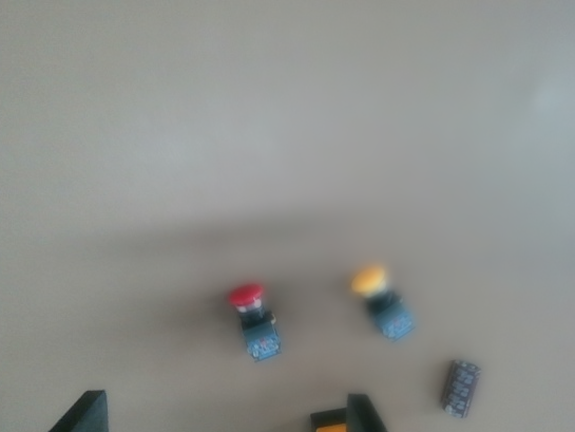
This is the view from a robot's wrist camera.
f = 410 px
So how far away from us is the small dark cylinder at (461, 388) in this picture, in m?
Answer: ~0.475 m
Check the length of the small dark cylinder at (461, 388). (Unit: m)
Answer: ~0.066 m
